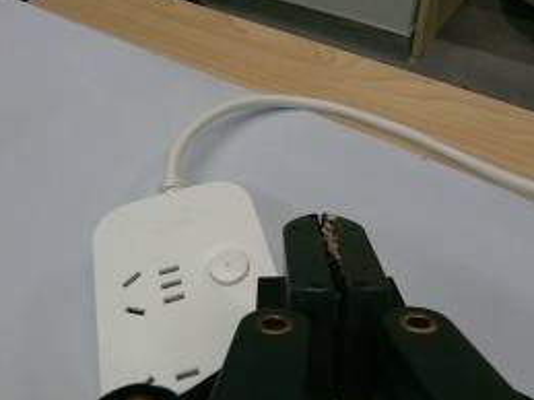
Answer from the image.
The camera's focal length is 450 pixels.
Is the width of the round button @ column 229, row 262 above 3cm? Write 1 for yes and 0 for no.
0

